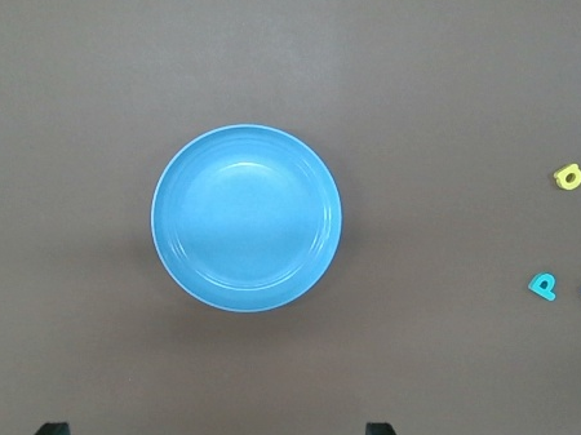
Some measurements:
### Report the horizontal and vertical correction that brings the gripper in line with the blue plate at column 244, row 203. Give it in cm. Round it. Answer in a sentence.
Translate 0 centimeters to the right and 7 centimeters up.

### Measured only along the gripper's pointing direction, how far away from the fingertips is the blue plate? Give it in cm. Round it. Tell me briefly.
Roughly 38 centimeters.

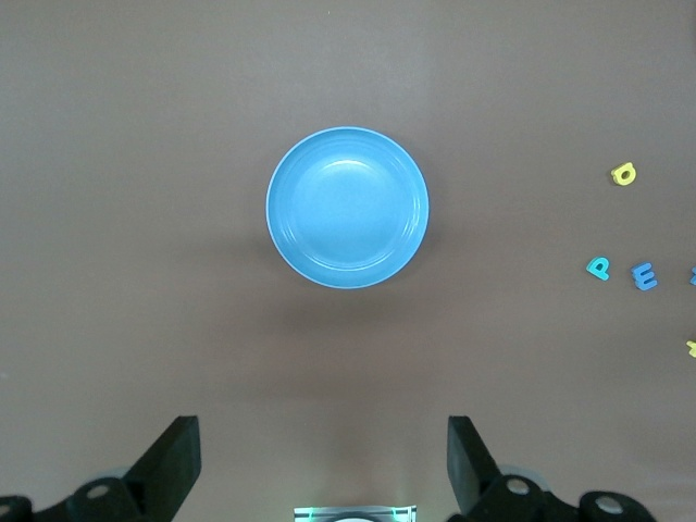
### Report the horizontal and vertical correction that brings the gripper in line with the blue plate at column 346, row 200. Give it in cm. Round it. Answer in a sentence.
Translate 0 centimeters to the right and 11 centimeters up.

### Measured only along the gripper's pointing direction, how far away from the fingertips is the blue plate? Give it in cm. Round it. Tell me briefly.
Roughly 37 centimeters.

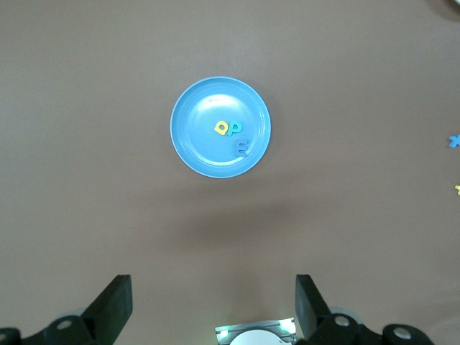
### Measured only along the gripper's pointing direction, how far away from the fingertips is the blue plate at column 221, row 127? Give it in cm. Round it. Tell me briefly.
Roughly 41 centimeters.

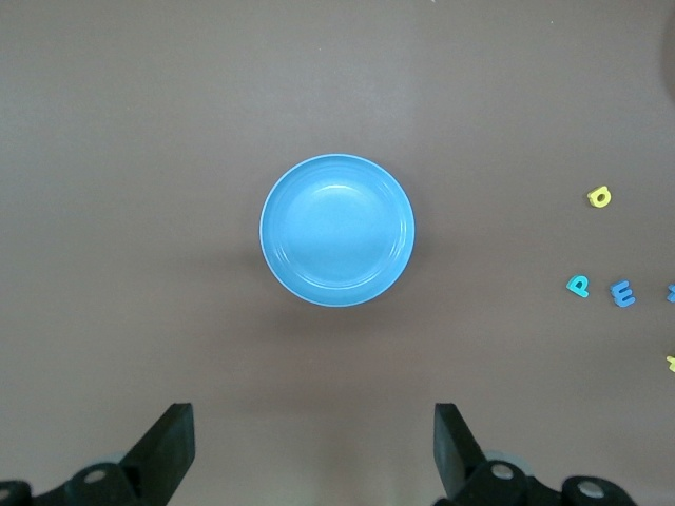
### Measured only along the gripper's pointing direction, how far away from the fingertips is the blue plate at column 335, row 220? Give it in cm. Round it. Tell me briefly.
Roughly 38 centimeters.

